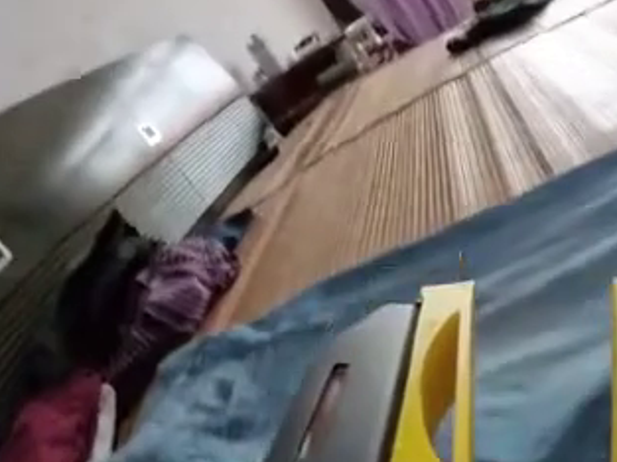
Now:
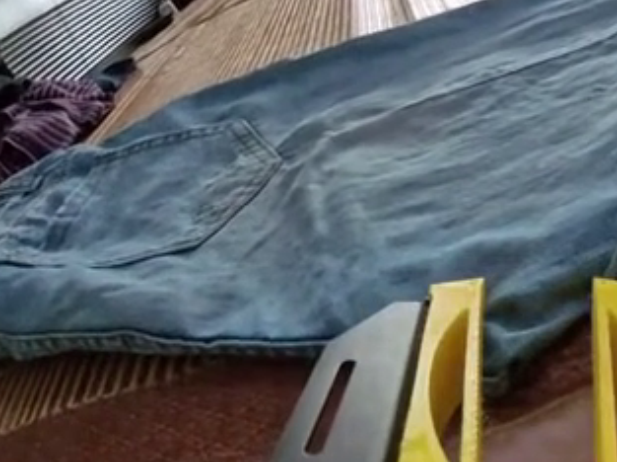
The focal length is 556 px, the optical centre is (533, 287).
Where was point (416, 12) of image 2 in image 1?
[509, 174]
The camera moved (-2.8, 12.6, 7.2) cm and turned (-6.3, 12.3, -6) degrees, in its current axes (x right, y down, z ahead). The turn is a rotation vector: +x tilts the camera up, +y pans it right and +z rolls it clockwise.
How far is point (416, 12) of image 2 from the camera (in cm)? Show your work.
Same point in image 1: (509, 174)
Lens distortion: too large to triangulate
Estimated depth: about 76.6 cm
